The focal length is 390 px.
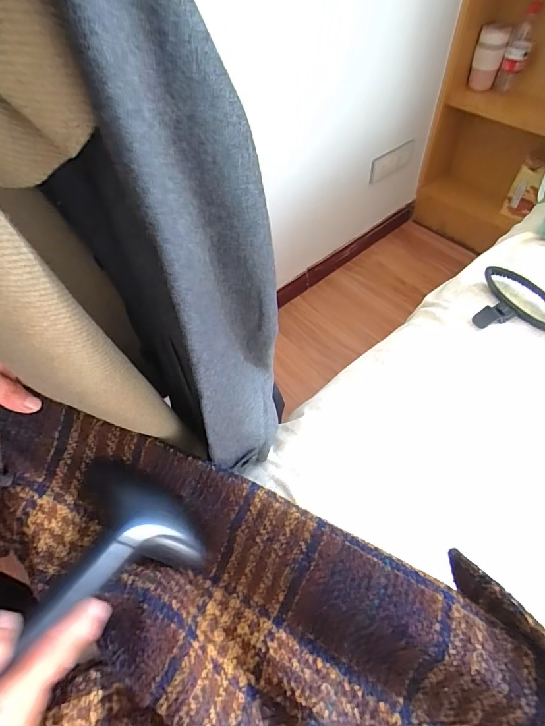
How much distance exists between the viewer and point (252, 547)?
15.26 inches

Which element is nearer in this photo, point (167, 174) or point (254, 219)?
point (167, 174)

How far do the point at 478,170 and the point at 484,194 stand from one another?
0.256 feet

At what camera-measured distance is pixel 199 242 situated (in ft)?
0.94

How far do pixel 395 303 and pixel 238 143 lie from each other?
1089 millimetres

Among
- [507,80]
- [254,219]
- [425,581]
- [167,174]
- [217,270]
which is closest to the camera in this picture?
[167,174]

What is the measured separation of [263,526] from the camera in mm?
384

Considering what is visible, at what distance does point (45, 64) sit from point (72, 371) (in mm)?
178

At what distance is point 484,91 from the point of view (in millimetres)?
1155

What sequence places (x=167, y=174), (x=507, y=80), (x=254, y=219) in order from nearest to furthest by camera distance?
1. (x=167, y=174)
2. (x=254, y=219)
3. (x=507, y=80)

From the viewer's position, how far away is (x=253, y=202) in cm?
27.9

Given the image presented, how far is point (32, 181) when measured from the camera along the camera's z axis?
0.24 metres

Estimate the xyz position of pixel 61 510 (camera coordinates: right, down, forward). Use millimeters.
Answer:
(-210, 148, 388)

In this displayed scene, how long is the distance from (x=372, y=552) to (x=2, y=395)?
38.8 centimetres

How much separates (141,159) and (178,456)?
29.7cm

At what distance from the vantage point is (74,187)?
302 mm

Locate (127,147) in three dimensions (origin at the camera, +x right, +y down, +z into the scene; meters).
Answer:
(-0.068, -0.101, 0.184)

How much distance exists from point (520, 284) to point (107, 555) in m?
0.66

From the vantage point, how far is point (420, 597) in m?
0.35

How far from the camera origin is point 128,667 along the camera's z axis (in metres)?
0.34

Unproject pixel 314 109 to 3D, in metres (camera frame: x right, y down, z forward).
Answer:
(0.089, -0.539, 0.832)

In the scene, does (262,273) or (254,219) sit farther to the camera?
(262,273)

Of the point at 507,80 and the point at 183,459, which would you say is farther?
the point at 507,80
